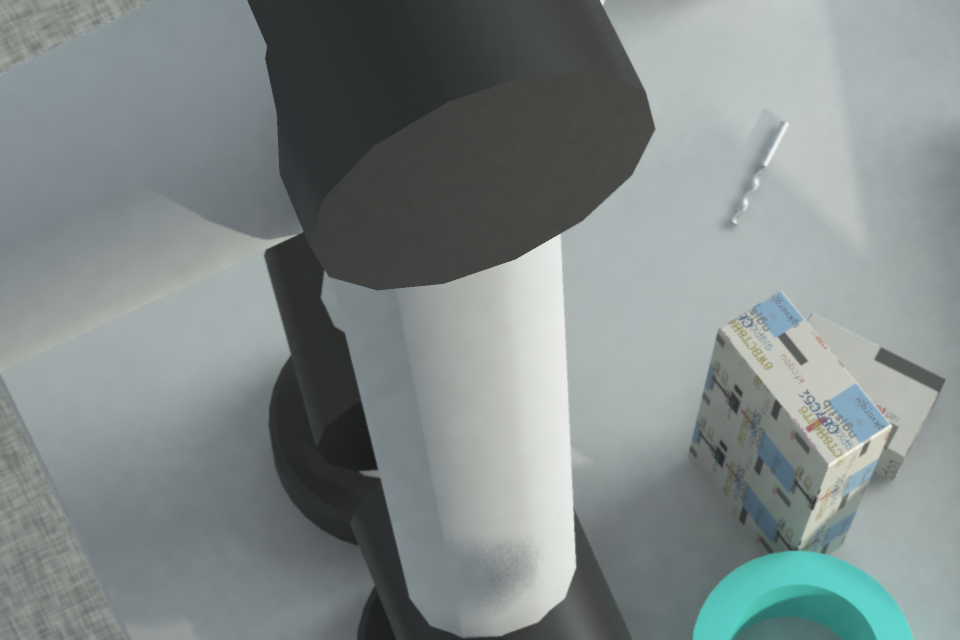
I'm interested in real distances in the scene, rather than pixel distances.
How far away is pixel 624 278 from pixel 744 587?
0.213m

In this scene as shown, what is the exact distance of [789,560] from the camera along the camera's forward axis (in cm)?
121.4

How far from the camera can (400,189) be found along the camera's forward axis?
0.644 m

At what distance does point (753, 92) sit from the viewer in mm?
1396

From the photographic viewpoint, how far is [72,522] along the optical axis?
1269mm

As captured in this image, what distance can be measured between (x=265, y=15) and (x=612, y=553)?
25.99 inches

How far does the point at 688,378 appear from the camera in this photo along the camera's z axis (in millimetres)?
1313

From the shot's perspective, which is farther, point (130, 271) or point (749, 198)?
point (749, 198)

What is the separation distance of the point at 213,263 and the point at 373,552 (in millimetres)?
453

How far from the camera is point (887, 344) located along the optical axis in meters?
1.324

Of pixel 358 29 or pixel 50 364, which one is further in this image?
pixel 50 364

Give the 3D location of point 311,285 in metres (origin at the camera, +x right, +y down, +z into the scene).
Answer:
(-0.080, -0.016, 1.140)

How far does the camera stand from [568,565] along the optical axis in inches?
41.88

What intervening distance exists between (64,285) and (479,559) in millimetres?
342

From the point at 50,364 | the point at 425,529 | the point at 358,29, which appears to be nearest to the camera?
the point at 358,29

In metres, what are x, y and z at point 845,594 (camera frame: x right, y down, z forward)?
(0.184, 0.138, 1.207)

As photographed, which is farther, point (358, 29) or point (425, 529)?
point (425, 529)

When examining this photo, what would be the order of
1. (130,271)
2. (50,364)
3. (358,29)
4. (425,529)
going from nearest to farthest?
(358,29) → (130,271) → (425,529) → (50,364)

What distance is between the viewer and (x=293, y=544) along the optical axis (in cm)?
126.5

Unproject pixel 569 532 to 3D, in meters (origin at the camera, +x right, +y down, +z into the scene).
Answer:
(0.039, 0.092, 1.035)

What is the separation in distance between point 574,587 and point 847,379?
0.557 ft

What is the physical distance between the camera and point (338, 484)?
124.3 cm

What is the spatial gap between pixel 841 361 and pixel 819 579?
133 mm
